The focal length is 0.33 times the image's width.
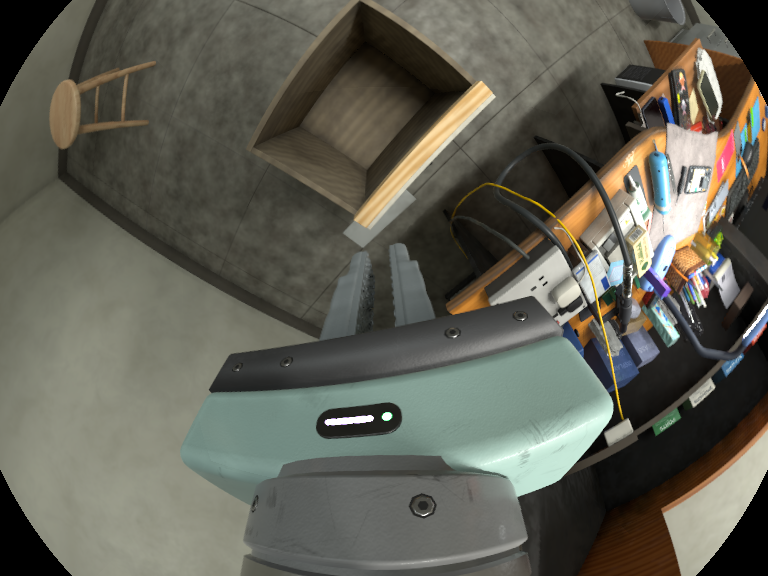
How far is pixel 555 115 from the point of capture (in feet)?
2.605

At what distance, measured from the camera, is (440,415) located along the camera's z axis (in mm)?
46

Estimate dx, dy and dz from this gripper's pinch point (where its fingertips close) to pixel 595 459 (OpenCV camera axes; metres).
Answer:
(0.411, 0.350, 0.108)

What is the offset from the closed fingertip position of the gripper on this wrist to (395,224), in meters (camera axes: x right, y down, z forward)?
(0.056, -0.282, 1.000)

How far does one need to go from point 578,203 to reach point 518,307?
1.345 feet

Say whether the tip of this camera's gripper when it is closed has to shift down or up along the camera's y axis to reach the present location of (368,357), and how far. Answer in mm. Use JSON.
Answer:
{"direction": "down", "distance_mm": 37}

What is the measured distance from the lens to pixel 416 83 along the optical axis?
0.745m

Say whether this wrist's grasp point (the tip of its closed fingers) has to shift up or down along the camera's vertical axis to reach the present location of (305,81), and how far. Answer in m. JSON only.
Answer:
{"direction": "up", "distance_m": 0.515}

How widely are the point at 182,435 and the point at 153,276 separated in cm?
84.2

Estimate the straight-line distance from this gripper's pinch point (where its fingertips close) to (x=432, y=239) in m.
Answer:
1.113

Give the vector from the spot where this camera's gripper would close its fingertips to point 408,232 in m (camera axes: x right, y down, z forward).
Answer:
(0.120, -0.251, 1.032)

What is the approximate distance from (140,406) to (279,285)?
39.59 inches

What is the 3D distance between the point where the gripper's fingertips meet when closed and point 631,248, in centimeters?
47.7

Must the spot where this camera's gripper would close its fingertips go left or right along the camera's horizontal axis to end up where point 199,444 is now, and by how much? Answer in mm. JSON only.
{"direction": "left", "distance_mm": 47}

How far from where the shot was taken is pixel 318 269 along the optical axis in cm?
134.1

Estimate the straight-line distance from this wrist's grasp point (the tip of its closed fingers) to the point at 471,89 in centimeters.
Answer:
50.8

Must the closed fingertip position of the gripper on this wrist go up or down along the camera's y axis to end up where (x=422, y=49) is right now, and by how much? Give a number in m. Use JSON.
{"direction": "up", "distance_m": 0.537}

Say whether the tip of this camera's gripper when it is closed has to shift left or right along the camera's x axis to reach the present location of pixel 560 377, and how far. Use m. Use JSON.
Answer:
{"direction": "right", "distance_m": 0.040}

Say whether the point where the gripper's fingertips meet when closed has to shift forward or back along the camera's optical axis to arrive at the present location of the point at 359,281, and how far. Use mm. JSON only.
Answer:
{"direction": "back", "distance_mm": 47}

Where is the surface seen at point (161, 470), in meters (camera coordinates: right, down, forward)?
(-0.875, 0.718, 0.542)
